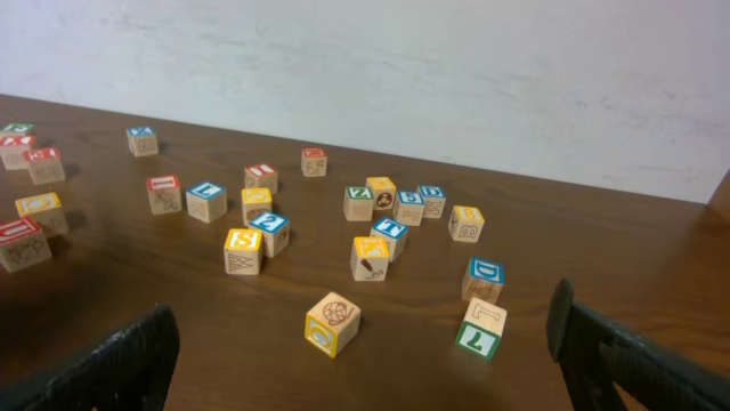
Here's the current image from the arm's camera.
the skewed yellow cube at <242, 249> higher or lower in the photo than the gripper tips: higher
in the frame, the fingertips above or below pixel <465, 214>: below
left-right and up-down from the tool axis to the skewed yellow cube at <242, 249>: 10 centimeters to the left, 10 centimeters down
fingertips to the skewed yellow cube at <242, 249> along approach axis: 20 centimeters
